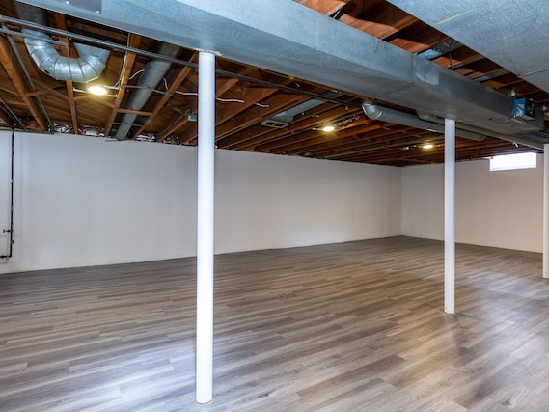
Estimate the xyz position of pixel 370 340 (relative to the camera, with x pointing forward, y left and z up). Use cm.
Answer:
(270, -85, -118)

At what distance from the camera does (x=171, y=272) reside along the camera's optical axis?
16.7 ft

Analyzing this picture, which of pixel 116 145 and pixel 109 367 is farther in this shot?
pixel 116 145

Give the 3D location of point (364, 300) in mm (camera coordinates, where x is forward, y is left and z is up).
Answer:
(3761, -1102, -1164)

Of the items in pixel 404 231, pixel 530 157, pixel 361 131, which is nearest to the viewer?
pixel 361 131

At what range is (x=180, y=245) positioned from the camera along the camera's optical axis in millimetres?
6436

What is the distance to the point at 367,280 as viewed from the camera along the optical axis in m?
4.71

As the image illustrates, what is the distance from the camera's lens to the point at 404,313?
3.36 metres

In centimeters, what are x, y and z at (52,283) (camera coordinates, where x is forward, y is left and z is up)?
(435, 322, -112)

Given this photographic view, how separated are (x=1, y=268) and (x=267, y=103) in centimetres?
504

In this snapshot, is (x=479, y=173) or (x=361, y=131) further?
(x=479, y=173)

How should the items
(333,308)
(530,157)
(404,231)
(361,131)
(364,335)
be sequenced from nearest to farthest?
(364,335)
(333,308)
(361,131)
(530,157)
(404,231)

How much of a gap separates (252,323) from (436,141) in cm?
481

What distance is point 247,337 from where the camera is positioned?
273cm

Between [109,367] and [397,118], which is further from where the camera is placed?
[397,118]

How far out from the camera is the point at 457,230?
8.88m

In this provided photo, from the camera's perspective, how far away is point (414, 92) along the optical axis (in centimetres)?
238

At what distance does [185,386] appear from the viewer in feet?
6.58

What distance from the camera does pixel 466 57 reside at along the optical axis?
8.00 feet

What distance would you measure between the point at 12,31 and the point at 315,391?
3055mm

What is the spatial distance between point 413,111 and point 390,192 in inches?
259

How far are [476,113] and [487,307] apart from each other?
221 centimetres

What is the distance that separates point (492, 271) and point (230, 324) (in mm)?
4810
